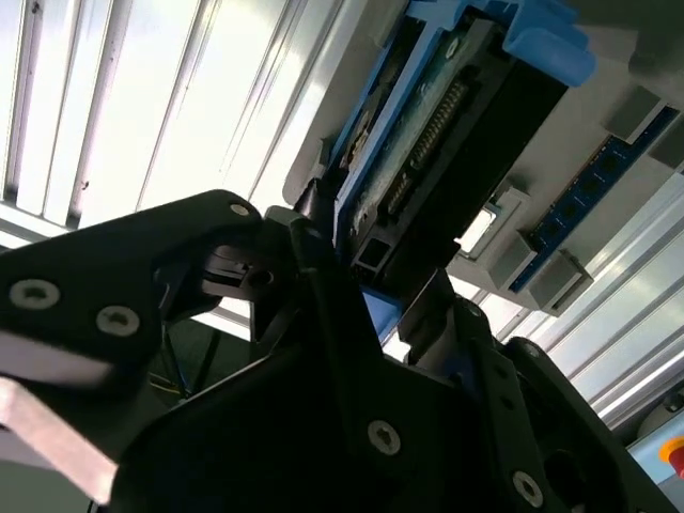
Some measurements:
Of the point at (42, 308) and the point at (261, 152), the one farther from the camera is the point at (261, 152).
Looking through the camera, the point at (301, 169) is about 25 cm away.
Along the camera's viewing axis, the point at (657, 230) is 28 cm out.
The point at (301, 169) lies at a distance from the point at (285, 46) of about 7 cm.
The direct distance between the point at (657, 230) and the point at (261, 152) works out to 27 cm.
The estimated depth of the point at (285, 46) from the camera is 23 cm.
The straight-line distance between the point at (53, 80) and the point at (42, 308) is 24 cm.
